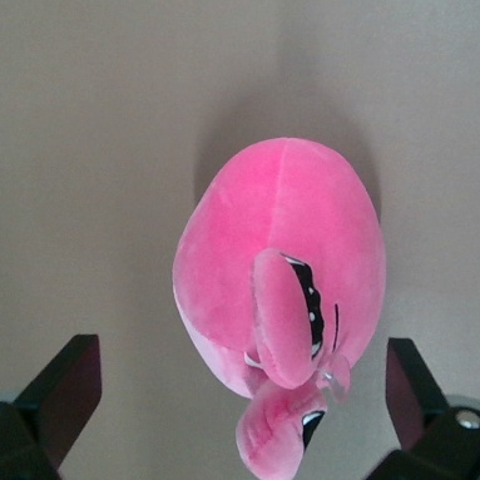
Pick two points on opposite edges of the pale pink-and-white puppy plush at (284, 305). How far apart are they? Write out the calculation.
True size ~ 13.2 cm
Opposite edges: (195, 344), (385, 262)
Size in pixels = sqrt((385 - 195)**2 + (344 - 262)**2) = 207 px
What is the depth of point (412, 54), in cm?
34.6
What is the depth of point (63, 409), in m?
0.125
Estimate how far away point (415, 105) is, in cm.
35.2
